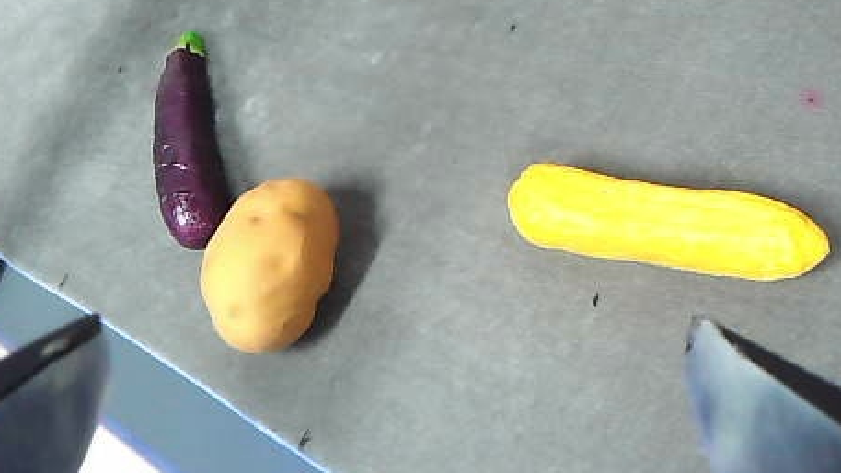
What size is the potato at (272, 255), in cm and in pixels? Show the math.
Real size ~ 9.1 cm
Edge pixels: (229, 343), (309, 183)
Size in pixels = sqrt((309 - 229)**2 + (343 - 183)**2) = 179 px
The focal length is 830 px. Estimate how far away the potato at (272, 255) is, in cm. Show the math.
Distance = focal length * real size / size in pixels = 830 * 9.1 / 179 = 42.2 cm
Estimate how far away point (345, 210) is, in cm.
46.8
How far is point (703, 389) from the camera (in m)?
0.125
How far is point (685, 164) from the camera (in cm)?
39.1
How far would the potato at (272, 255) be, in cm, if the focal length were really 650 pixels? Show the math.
Distance = focal length * real size / size in pixels = 650 * 9.1 / 179 = 33.0 cm
